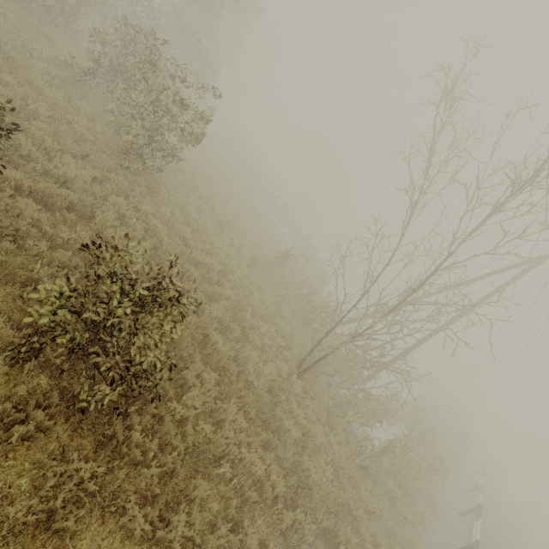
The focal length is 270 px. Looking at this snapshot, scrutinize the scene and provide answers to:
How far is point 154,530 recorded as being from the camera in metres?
4.12

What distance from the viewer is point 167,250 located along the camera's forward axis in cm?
823

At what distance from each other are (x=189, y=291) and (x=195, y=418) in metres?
3.06

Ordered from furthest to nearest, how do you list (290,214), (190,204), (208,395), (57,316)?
1. (290,214)
2. (190,204)
3. (208,395)
4. (57,316)

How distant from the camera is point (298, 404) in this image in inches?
359

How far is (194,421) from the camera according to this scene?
5828 millimetres

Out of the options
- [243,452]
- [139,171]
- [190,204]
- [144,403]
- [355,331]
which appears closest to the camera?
[144,403]

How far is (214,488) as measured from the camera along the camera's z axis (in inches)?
206

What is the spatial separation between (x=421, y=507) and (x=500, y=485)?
96.1 ft

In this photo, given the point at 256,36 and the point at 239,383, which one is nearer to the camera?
the point at 239,383

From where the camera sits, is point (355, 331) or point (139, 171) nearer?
point (355, 331)

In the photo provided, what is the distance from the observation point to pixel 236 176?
23750mm

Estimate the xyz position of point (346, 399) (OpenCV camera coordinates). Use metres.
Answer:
(2.89, 4.98, 10.96)

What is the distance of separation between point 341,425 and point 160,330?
8433 millimetres

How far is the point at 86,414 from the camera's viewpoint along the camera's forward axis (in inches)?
161

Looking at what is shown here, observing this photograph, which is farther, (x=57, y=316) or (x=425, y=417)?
(x=425, y=417)

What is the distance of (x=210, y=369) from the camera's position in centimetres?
718

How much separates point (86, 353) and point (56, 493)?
213cm

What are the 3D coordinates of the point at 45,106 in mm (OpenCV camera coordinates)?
(-6565, -4816, 7883)
